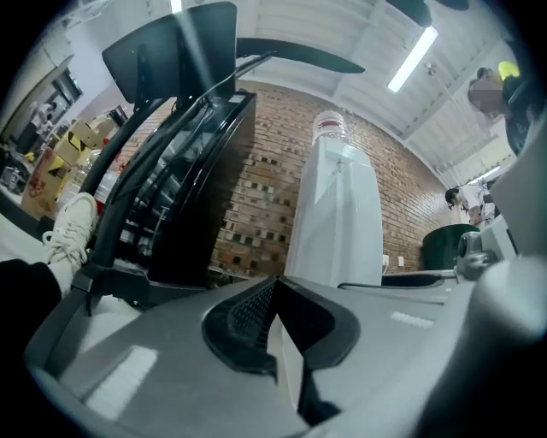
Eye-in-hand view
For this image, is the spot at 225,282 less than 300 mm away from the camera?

no

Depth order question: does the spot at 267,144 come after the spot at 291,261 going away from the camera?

yes

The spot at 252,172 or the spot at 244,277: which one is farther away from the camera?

the spot at 252,172

